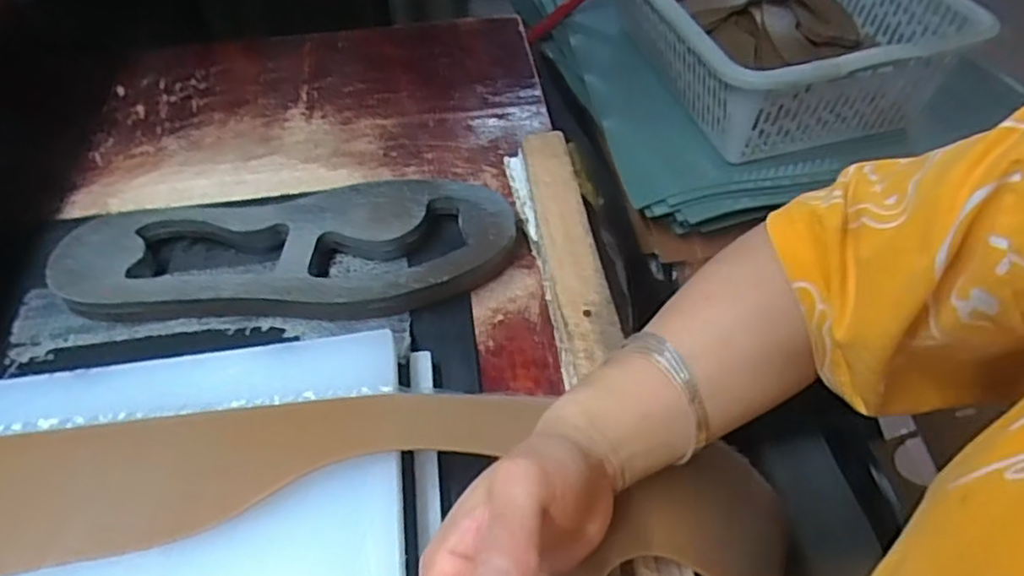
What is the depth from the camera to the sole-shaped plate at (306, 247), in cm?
44.0
